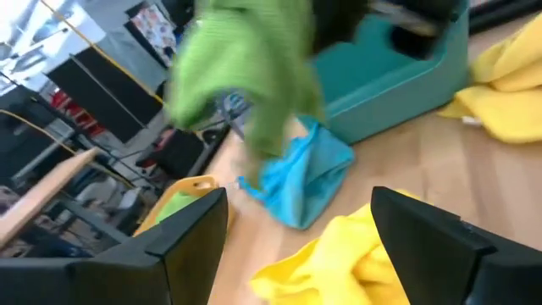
Hey, the gripper's getting a bit close to the sky blue towel at (x=301, y=178) — which way should it scoot sideways to line up?
Right
Is the green towel at (x=247, y=41) at a distance of more than 7.3 cm from the gripper's fingertips, in a straight line?
Yes
Imagine the robot picked up the green towel at (x=247, y=41) and placed it at the sky blue towel at (x=301, y=178). Would it have moved the object closer to the camera or farther from the camera?
Farther
